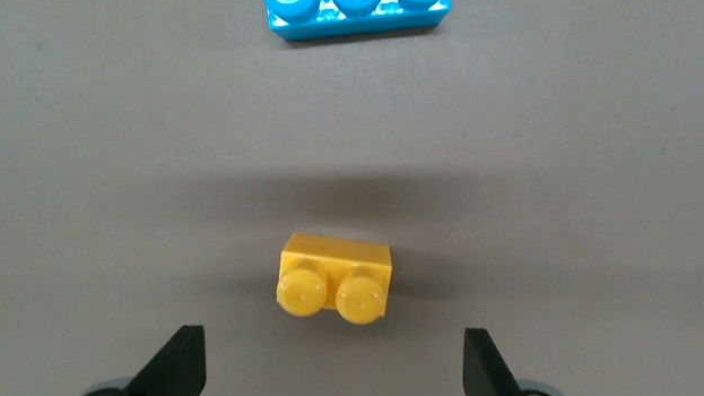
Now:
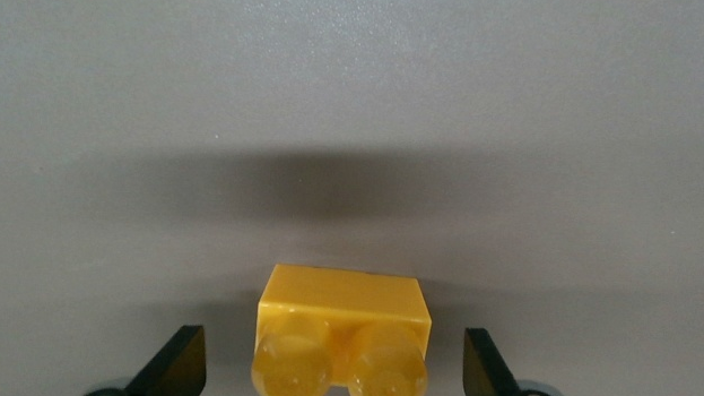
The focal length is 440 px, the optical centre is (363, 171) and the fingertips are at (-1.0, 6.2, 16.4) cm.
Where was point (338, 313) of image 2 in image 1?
[331, 260]
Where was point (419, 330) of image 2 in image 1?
[384, 272]
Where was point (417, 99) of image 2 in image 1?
[388, 122]
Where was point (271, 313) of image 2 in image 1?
[289, 258]
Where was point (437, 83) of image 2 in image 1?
[402, 112]
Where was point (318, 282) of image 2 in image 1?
[320, 244]
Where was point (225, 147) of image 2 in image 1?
[260, 154]
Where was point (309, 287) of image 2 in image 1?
[314, 246]
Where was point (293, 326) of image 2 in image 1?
[302, 266]
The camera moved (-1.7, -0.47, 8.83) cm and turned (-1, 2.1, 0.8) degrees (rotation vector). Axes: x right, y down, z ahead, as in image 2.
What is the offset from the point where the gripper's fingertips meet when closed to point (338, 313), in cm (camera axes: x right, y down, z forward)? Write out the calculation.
Match in image 1: (331, 260)
Lens distortion: small
With the camera's turn undone = (331, 260) rotated by (1, -2.1, -0.8) degrees = (316, 253)
Shift in y = 253 − 313 = -60 px
Pixels from centre = 253 − 171 = 82 px
Depth = (focal length × move down − pixels from centre × move ahead) ÷ shift = (440 × (-0.47) − 82 × 8.83) ÷ (-60) = (-206.8 − 724.06) ÷ (-60) = -930.86 ÷ (-60) = 15.5 cm
Right of the camera = (x − centre x) × depth ÷ focal length = (338 − 363) × 15.5 ÷ 440 = -0.9 cm
Down from the camera = (y − centre y) × depth ÷ focal length = (313 − 171) × 15.5 ÷ 440 = 5.0 cm
From the fingertips = (right, down, depth) − fingertips = (-0.9, 5.0, 15.5) − (-1.0, 6.2, 16.4) = (0.1, -1.2, -0.9) cm
Between the fingers? maybe
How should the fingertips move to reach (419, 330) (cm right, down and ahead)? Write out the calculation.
Match in image 1: (384, 272)
Lens distortion: small
With the camera's turn undone = (384, 272) rotated by (1, -2.1, -0.8) degrees = (369, 264)
Shift in y = 264 − 330 = -66 px
Pixels from centre = 264 − 171 = 93 px
Depth = (focal length × move down − pixels from centre × move ahead) ÷ shift = (440 × (-0.47) − 93 × 8.83) ÷ (-66) = (-206.8 − 821.19) ÷ (-66) = -1027.99 ÷ (-66) = 15.6 cm
Right of the camera = (x − centre x) × depth ÷ focal length = (419 − 363) × 15.6 ÷ 440 = 2.0 cm
Down from the camera = (y − centre y) × depth ÷ focal length = (330 − 171) × 15.6 ÷ 440 = 5.6 cm
From the fingertips = (right, down, depth) − fingertips = (2.0, 5.6, 15.6) − (-1.0, 6.2, 16.4) = (3.0, -0.6, -0.8) cm
Between the fingers? maybe
